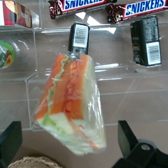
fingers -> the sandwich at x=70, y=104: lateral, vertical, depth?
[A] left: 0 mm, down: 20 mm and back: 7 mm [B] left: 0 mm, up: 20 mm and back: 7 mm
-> [B]
